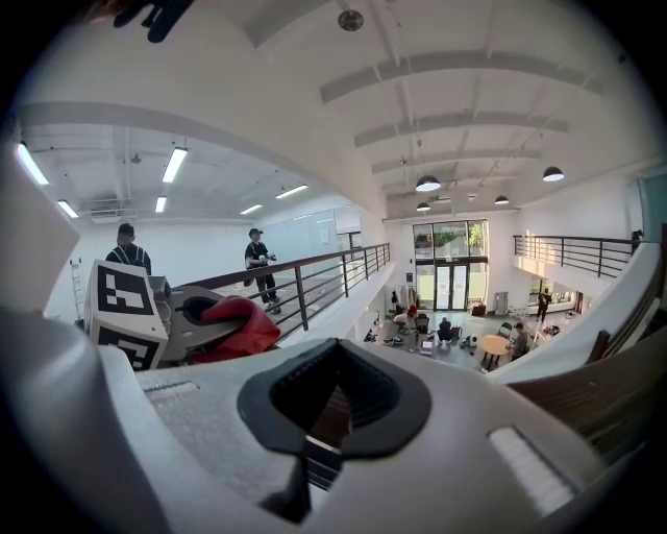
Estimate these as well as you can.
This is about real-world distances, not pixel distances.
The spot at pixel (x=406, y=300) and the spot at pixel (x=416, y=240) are 291cm apart.
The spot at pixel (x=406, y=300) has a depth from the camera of 705cm.
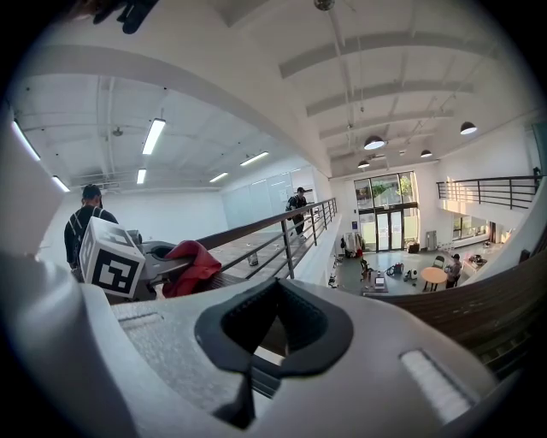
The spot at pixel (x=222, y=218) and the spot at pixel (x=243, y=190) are 220cm apart.
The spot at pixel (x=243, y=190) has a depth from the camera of 610cm.
